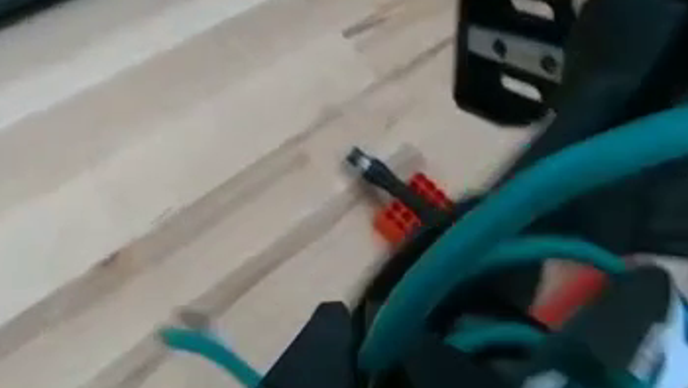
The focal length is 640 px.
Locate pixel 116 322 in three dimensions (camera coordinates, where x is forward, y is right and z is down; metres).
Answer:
(0.302, -0.112, 0.063)

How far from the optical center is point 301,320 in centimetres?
34.4

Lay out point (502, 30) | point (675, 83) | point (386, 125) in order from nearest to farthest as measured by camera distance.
point (675, 83), point (502, 30), point (386, 125)

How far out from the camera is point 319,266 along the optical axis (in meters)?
0.361

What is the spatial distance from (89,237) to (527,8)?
228 millimetres

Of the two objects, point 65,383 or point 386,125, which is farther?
point 386,125

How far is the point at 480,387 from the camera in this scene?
2.86 inches

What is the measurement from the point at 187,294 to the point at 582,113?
227 mm

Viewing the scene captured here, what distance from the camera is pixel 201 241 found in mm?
338

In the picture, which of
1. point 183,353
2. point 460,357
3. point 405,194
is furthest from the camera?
point 405,194

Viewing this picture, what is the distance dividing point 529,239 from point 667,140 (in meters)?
0.060

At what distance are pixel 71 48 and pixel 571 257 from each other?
0.309 m

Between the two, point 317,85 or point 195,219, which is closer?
point 195,219

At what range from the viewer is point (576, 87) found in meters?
0.167

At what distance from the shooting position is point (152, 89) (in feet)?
1.192

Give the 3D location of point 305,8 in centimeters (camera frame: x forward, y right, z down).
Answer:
(43.7, -2.7, -12.5)

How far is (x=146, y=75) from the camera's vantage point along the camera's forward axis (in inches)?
14.39

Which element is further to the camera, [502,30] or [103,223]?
[103,223]

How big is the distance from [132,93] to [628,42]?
270 millimetres

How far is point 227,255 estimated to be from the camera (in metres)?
0.341

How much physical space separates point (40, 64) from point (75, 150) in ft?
0.183

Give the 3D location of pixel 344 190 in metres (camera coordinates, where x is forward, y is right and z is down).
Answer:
(0.391, -0.001, -0.002)

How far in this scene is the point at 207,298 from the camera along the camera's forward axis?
327 mm
